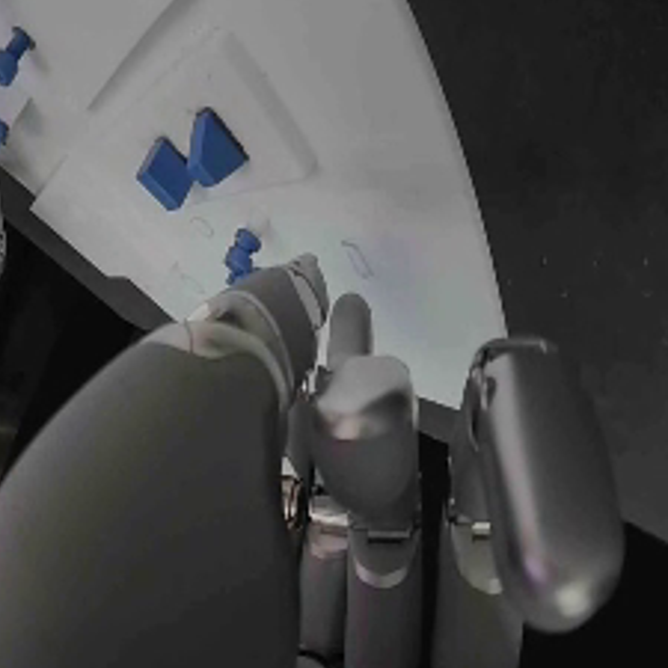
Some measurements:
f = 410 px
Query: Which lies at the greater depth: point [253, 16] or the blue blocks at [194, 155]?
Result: blue blocks at [194, 155]
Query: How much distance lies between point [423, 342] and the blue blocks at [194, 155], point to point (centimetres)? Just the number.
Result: 14
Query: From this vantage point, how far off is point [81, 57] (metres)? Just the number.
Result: 0.13
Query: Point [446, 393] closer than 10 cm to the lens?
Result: no
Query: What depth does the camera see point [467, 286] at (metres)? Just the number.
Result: 0.17
